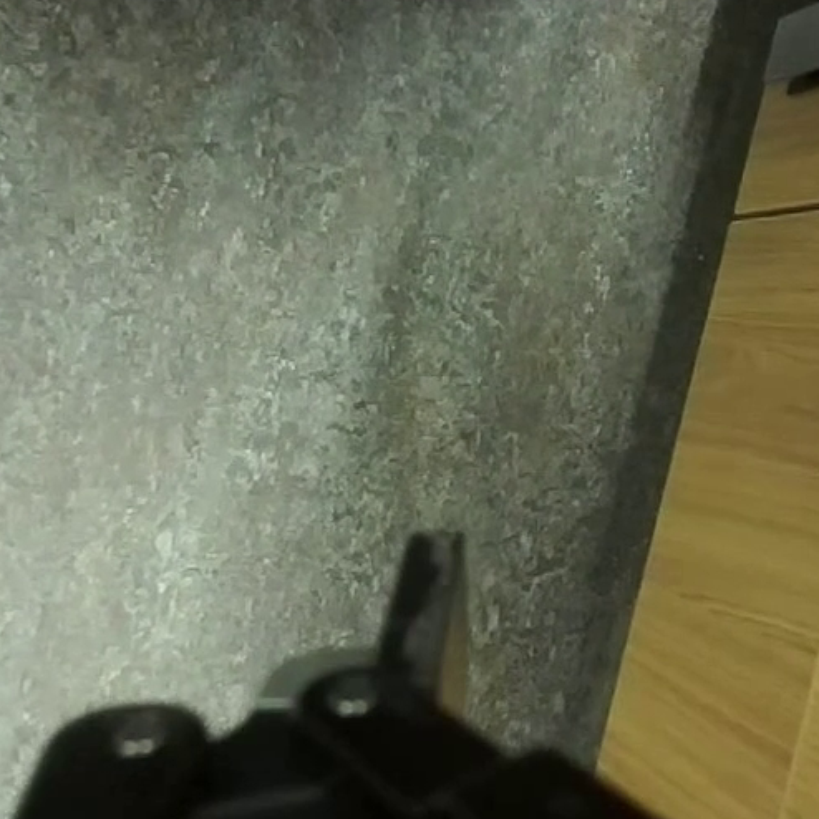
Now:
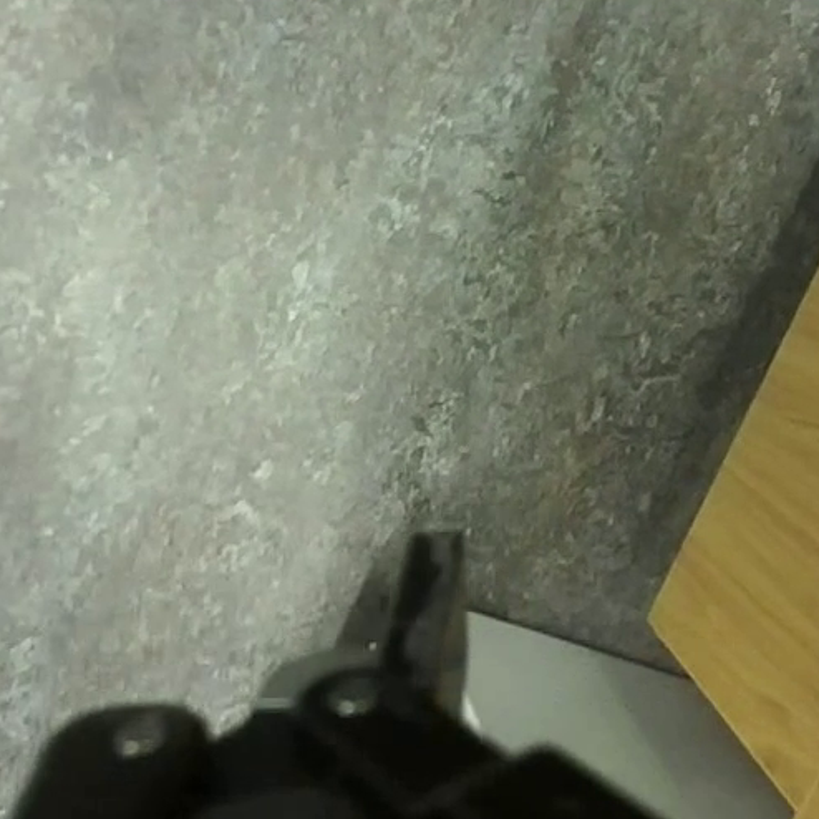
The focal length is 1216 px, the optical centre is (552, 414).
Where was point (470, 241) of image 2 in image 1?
[332, 476]
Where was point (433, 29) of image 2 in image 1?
[259, 279]
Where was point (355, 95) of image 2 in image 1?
[191, 357]
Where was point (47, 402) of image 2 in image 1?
out of view
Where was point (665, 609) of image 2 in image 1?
hidden
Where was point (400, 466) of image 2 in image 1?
hidden
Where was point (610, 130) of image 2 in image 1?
[452, 342]
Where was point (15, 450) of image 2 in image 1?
out of view
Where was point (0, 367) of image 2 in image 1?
out of view
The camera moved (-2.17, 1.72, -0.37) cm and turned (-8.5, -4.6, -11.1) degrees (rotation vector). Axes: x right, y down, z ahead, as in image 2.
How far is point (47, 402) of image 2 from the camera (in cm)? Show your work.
In image 1: out of view, so can't triangulate
Depth ≈ 84.7 cm
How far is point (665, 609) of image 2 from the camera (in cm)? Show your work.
In image 1: hidden, so can't triangulate
Depth ≈ 83.4 cm
